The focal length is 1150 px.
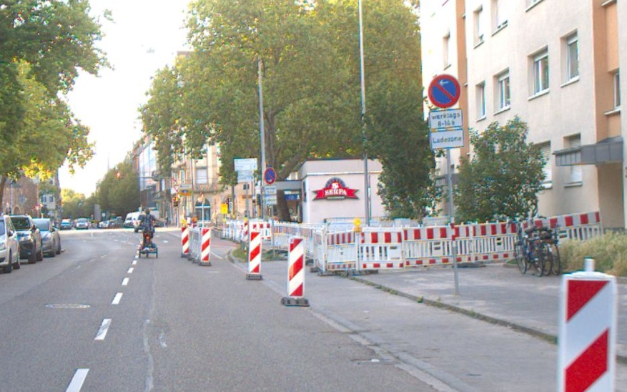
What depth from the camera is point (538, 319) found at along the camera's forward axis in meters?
15.7

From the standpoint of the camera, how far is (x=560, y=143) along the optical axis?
35.3 metres

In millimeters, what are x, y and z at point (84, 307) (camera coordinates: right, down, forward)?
(-3877, 1806, 19246)

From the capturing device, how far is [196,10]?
74.6 metres

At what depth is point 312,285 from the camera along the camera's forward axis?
25.8m

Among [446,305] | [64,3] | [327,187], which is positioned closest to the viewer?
[446,305]

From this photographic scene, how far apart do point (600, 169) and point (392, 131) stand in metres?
12.4

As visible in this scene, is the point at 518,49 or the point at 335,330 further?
the point at 518,49

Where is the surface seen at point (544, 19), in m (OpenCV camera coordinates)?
(7.02, -5.16, 36.60)

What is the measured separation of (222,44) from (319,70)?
6.44 metres

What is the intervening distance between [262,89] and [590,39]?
4367cm

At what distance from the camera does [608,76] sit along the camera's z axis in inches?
1252

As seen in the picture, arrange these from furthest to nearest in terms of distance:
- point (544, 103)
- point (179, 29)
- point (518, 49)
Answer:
point (179, 29) > point (518, 49) > point (544, 103)

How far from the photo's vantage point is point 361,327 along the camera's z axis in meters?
16.3

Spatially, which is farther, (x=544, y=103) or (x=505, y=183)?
(x=544, y=103)

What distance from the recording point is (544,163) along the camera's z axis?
35609 mm

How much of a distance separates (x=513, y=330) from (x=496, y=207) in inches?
788

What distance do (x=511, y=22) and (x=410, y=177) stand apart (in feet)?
21.7

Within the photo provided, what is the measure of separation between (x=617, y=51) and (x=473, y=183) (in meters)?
5.43

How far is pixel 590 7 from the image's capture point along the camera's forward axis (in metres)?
32.1

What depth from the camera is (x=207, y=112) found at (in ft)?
245

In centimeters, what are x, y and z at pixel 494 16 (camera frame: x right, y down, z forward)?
(660, -630, 4370)

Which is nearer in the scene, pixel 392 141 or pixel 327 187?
pixel 392 141
